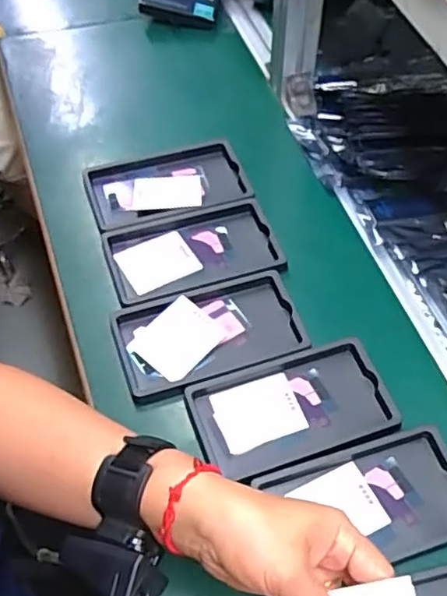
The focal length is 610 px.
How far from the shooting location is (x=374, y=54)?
0.81 meters

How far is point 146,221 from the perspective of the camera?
0.62m

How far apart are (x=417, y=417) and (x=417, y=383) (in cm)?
3.5

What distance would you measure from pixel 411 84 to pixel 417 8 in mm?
185

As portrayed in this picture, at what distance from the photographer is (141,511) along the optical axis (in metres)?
0.36

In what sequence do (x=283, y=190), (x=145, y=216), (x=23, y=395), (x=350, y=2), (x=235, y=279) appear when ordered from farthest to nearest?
(x=350, y=2), (x=283, y=190), (x=145, y=216), (x=235, y=279), (x=23, y=395)

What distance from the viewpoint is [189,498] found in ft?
1.13

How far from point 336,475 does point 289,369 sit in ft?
0.34

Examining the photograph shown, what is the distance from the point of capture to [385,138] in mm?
664

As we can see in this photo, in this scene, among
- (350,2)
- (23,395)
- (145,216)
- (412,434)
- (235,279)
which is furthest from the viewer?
(350,2)

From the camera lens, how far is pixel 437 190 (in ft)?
2.12

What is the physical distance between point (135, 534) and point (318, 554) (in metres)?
0.11

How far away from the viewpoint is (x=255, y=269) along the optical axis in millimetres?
584

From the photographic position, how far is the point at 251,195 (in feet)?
2.11

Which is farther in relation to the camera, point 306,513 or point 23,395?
point 23,395

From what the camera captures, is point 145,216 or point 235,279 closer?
point 235,279

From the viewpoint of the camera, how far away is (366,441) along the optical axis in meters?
0.47

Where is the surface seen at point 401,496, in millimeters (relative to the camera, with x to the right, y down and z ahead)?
(139, 155, 452)

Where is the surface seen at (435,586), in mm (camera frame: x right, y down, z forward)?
(154, 209, 411)

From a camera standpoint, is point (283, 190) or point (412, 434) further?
point (283, 190)

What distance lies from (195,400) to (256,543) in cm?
19.5

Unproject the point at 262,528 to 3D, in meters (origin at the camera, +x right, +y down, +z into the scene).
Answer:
(0.021, 0.127, 0.322)

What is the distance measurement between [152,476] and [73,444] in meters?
0.06
